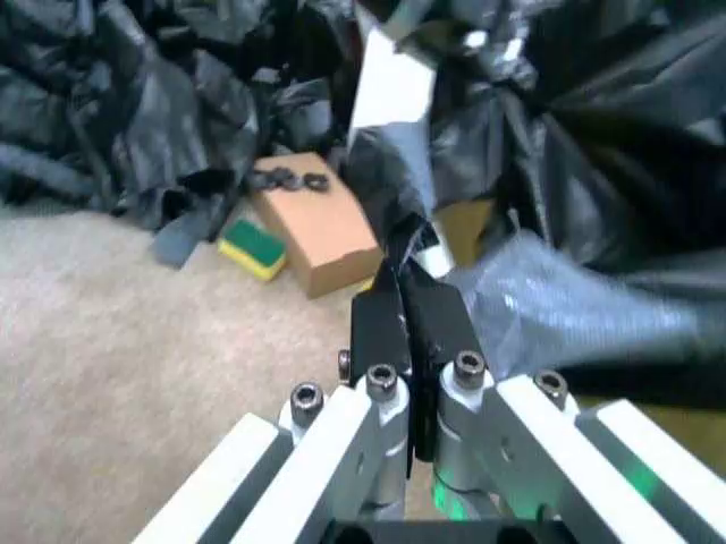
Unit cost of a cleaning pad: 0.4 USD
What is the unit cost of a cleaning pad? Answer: 0.4 USD
What's the z-distance of the green-and-yellow sponge near (252, 248) from the camera (m)? Answer: 0.671 metres
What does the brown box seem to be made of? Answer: It seems to be made of cardboard.
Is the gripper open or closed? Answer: Closed
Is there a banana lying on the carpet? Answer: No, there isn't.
